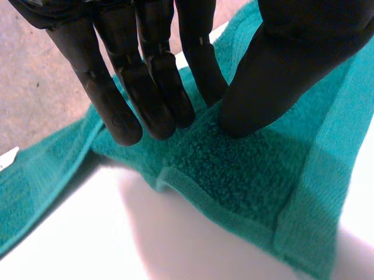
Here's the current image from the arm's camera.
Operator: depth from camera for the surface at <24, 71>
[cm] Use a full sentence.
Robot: The distance between the lens and the surface at <24, 71> is 44.2 centimeters.
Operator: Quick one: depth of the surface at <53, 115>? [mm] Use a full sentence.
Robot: Measured from the camera, the surface at <53, 115> is 482 millimeters away.
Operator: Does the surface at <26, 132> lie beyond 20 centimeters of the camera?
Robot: yep
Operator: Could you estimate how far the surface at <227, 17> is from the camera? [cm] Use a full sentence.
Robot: In camera coordinates, the surface at <227, 17> has a depth of 63.5 centimeters.
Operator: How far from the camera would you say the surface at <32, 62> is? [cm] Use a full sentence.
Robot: Seen from the camera, the surface at <32, 62> lies at a depth of 44.5 centimeters.
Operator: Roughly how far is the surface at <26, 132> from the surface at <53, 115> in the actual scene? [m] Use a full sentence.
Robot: Measured in 3D, the distance from the surface at <26, 132> to the surface at <53, 115> is 0.063 meters.
